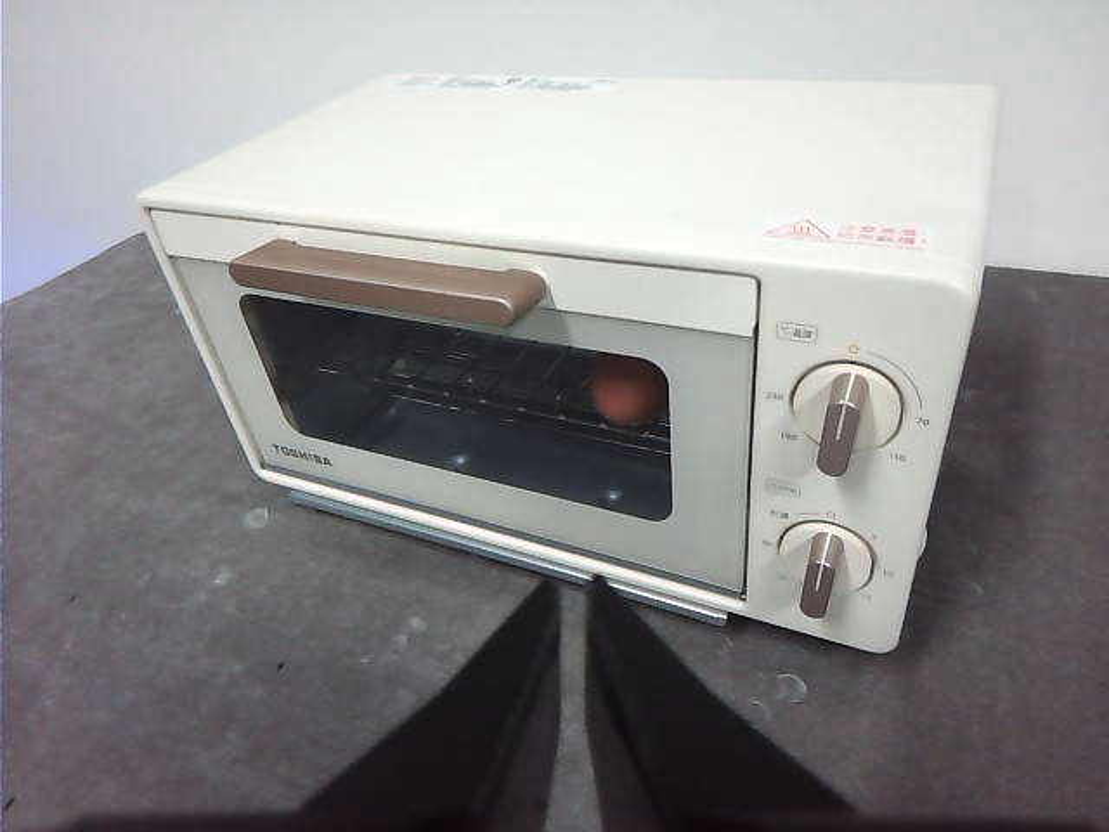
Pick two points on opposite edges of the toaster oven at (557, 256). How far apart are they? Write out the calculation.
Actual span ~ 27.0 cm
Edges: (529, 565), (574, 78)
Apparent span = sqrt((574 - 529)**2 + (565 - 78)**2) = 489 px
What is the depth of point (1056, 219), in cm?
61.2
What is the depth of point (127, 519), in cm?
48.8
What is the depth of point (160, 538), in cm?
47.2
